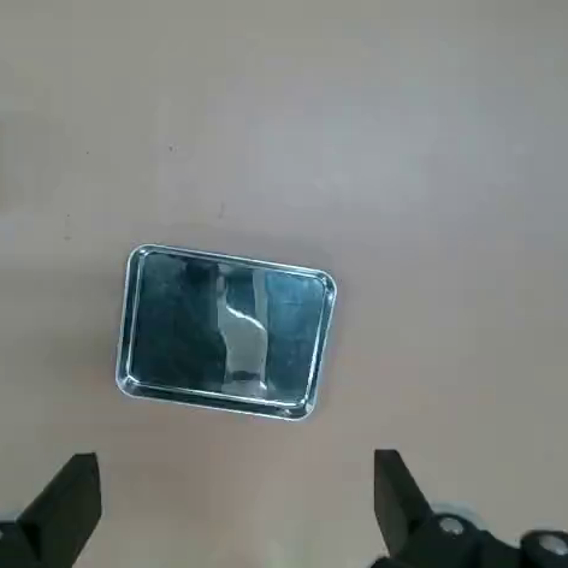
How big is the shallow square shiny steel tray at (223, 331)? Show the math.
True size ≈ 26.7 cm
Edges: (123, 317), (324, 347)
Apparent size = √((324 - 123)² + (347 - 317)²) = 203 px
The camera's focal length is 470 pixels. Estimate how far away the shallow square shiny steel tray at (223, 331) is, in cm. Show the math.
Distance = focal length × true size / apparent size = 470 × 26.7 / 203 = 61.8 cm
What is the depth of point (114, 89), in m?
0.561
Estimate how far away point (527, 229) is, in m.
0.591
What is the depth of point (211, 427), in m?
0.638
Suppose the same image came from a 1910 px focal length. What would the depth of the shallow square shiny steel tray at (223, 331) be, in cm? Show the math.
Distance = focal length × true size / apparent size = 1910 × 26.7 / 203 = 251.2 cm
